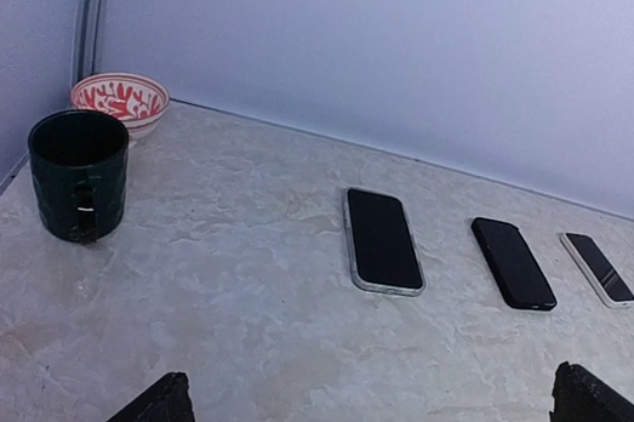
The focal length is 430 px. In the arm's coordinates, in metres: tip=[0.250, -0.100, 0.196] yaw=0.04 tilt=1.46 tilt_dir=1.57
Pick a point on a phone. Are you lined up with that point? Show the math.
Phone: at (524, 285)
Where the gripper would land if it went straight down: below the picture
Error right in the picture ~ 0.264 m
Error up in the picture ~ 0.280 m
Picture right, in the arm's axes = (cos(yaw), sin(yaw)) = (cos(0.04), sin(0.04)) = (0.999, 0.040)
Picture up, in the arm's axes = (-sin(yaw), cos(yaw)) = (-0.040, 0.999)
Move = error right * picture right + error up * picture up = 0.264 * (0.999, 0.040) + 0.280 * (-0.040, 0.999) = (0.253, 0.290) m
New position = tip + move = (0.250, -0.100) + (0.253, 0.290) = (0.503, 0.190) m
Length of the move = sqrt(0.253**2 + 0.290**2) = 0.385 m
Lined up (within 0.02 m)? 0.385 >= 0.02, so no
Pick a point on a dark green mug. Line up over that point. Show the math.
Dark green mug: at (79, 148)
Where the gripper would land if it went straight down: below the picture
Error right in the picture ~ -0.221 m
Error up in the picture ~ 0.238 m
Picture right, in the arm's axes = (cos(yaw), sin(yaw)) = (cos(0.04), sin(0.04)) = (0.999, 0.040)
Picture up, in the arm's axes = (-sin(yaw), cos(yaw)) = (-0.040, 0.999)
Move = error right * picture right + error up * picture up = -0.221 * (0.999, 0.040) + 0.238 * (-0.040, 0.999) = (-0.230, 0.229) m
New position = tip + move = (0.250, -0.100) + (-0.230, 0.229) = (0.020, 0.129) m
Length of the move = sqrt((-0.230)**2 + 0.229**2) = 0.325 m
Already lined up (within 0.02 m)? 0.325 >= 0.02, so no
